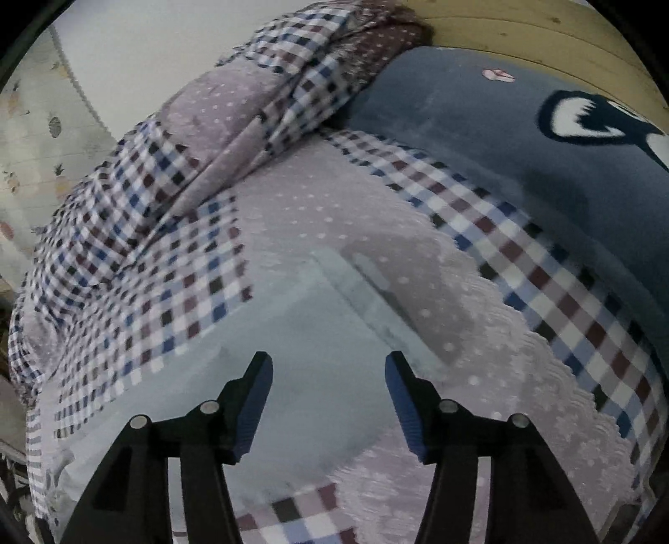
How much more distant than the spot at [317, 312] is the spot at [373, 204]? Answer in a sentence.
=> It's 9.0 centimetres farther away.
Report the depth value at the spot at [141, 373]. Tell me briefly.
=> 27.3 centimetres or so.
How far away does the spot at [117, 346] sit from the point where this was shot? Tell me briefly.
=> Approximately 32.3 centimetres.
